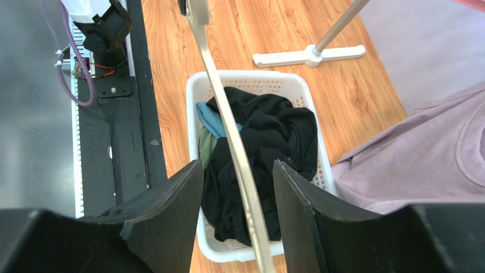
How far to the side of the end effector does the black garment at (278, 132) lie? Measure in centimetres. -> Roughly 7.0 centimetres right for the black garment at (278, 132).
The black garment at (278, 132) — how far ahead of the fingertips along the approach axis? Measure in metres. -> Estimated 0.200 metres.
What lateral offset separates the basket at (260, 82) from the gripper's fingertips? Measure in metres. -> Around 0.044 metres right.
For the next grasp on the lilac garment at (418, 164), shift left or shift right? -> I'd say right.
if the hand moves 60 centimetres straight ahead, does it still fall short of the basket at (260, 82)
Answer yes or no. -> No.
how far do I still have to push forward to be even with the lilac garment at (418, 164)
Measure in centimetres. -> Around 12.5 centimetres to go.
